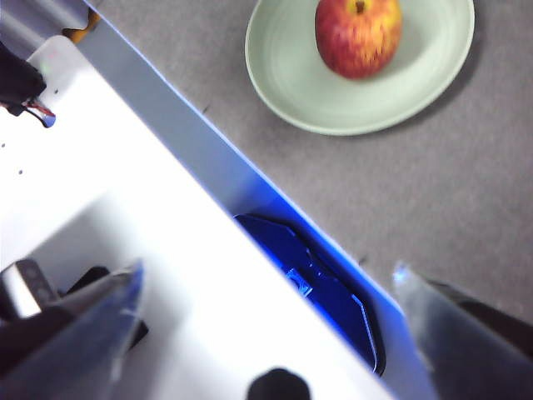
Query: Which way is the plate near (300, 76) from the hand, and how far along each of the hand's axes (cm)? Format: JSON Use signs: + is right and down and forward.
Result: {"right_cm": 2.7, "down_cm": -5.1, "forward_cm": 26.9}
